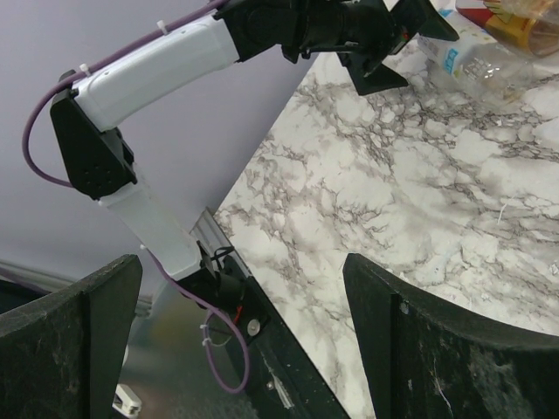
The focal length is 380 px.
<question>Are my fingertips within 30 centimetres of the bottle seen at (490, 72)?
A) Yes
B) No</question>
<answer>B</answer>
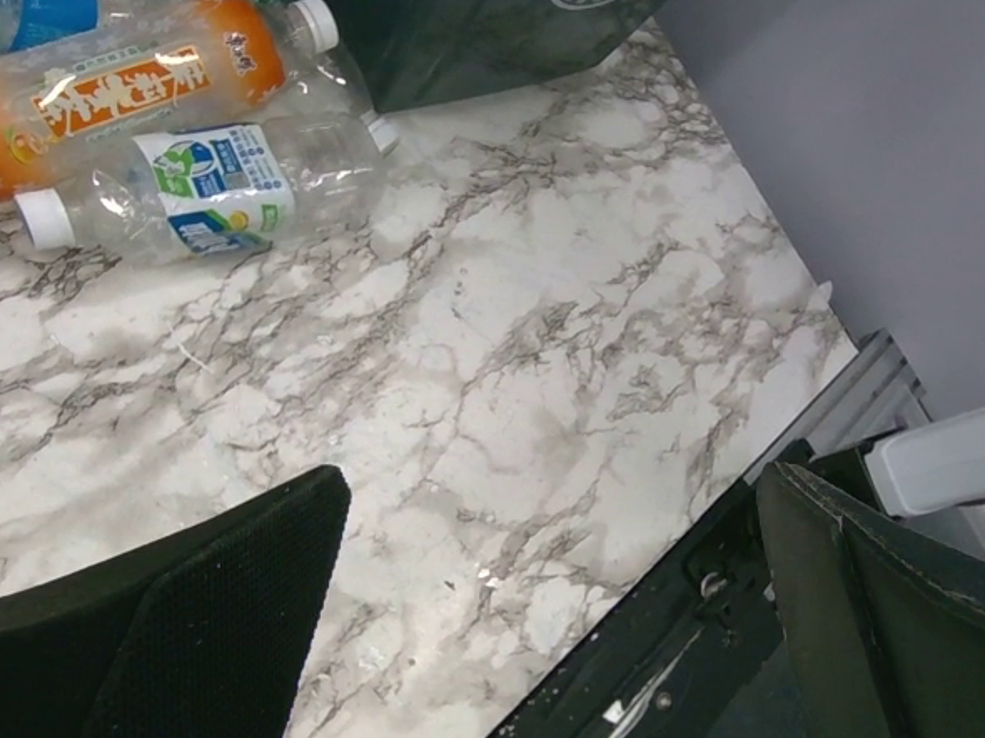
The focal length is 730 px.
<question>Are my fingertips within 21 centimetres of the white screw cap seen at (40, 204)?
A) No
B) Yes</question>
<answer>A</answer>
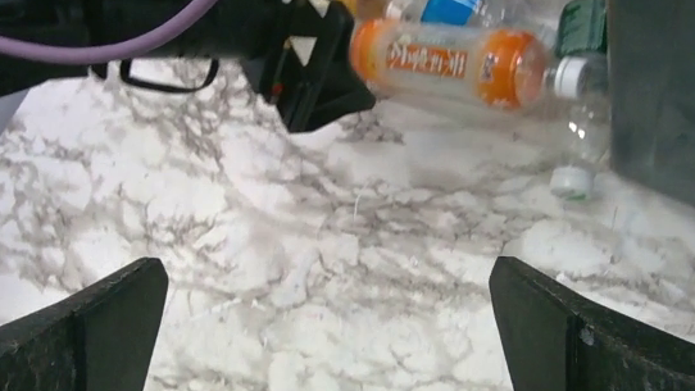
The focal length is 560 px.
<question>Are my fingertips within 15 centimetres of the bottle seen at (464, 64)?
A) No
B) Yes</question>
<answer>A</answer>
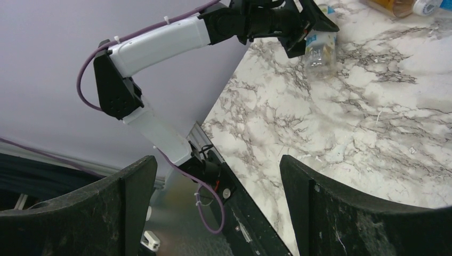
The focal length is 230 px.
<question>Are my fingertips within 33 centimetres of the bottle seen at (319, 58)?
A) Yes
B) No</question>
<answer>B</answer>
